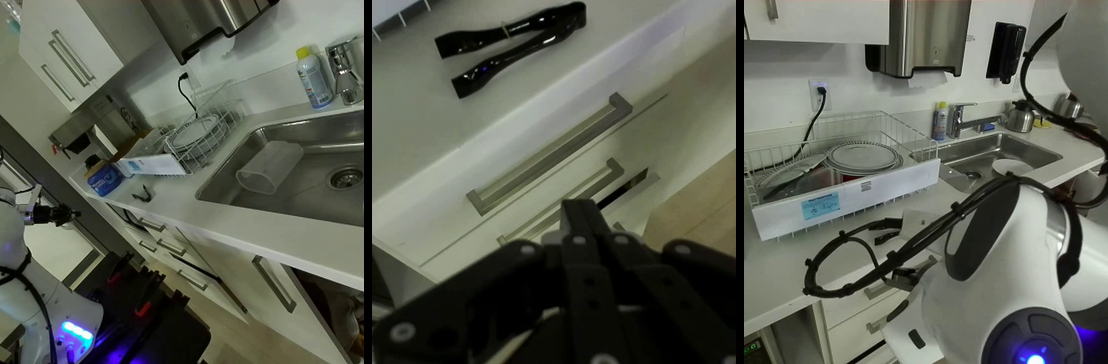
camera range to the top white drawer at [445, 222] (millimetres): 471
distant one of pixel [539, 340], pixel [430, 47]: pixel [430, 47]
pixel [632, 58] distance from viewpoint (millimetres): 434
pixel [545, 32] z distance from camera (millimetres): 386
